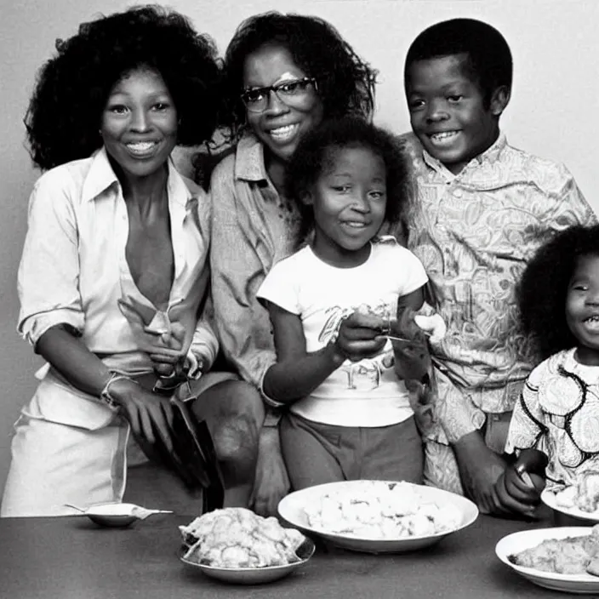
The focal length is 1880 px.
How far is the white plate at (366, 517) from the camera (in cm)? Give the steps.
Endpoints: (277, 513), (479, 513)
Real size ~ 28.1 cm
Size in pixels = 479 - 277 = 202 px
Distance = focal length * real size / size in pixels = 1880 * 28.1 / 202 = 261.5 cm
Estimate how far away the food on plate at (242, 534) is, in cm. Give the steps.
Endpoints: (183, 538), (305, 538)
Real size ~ 16.1 cm
Size in pixels = 305 - 183 = 122 px
Distance = focal length * real size / size in pixels = 1880 * 16.1 / 122 = 248.1 cm
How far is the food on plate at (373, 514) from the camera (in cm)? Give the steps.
Endpoints: (303, 511), (460, 511)
Real size ~ 21.6 cm
Size in pixels = 460 - 303 = 157 px
Distance = focal length * real size / size in pixels = 1880 * 21.6 / 157 = 258.6 cm
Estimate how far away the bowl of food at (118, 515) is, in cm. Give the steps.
Endpoints: (74, 513), (172, 513)
Real size ~ 13.8 cm
Size in pixels = 172 - 74 = 98 px
Distance = focal length * real size / size in pixels = 1880 * 13.8 / 98 = 264.7 cm
